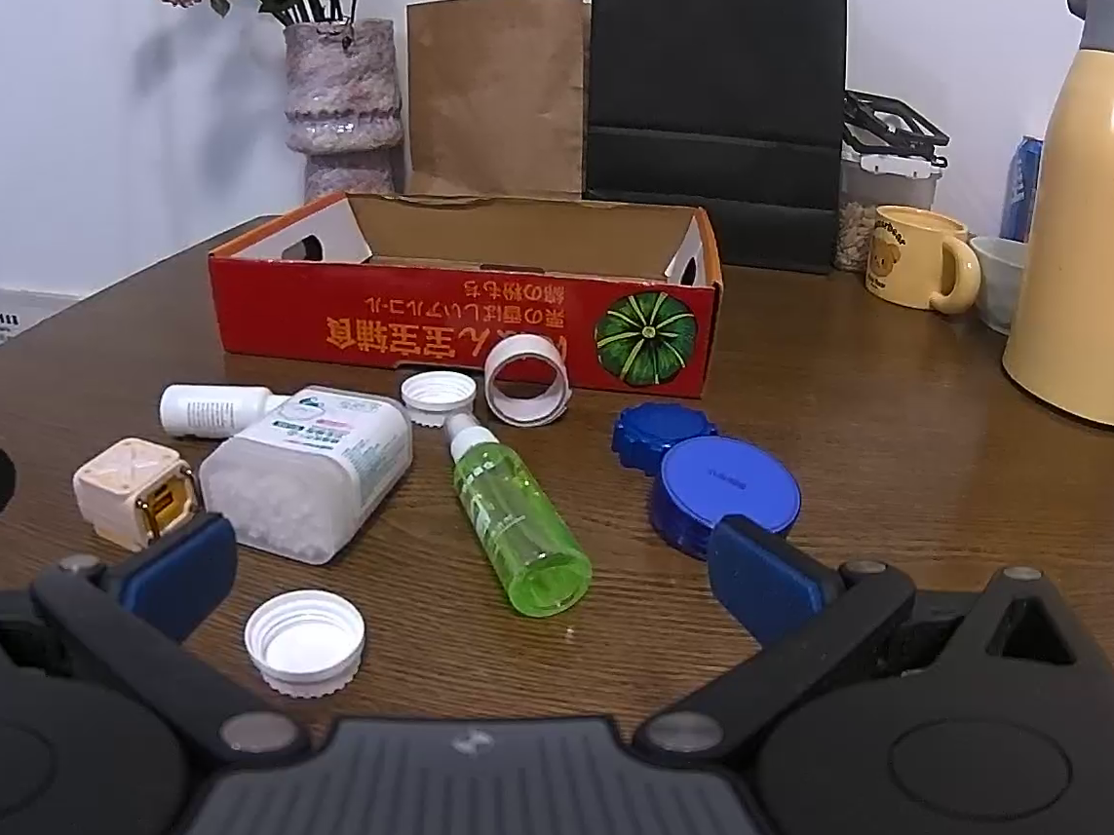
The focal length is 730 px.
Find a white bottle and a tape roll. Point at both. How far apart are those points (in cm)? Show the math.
White bottle: at (188, 408), depth ≈ 37.1 cm
Tape roll: at (546, 408), depth ≈ 40.2 cm
Offset in the image plane ≈ 19.5 cm
Depth offset = 40.2 - 37.1 = 3.1 cm
Distance = √(offset in the image plane² + depth offset²) = √(19.5² + 3.1²) = 19.7 cm
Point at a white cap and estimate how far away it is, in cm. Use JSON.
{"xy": [302, 636], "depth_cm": 23.5}
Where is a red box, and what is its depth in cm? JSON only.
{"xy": [366, 281], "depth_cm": 44.4}
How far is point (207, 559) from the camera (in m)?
0.113
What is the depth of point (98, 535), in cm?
30.1
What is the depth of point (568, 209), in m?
0.627
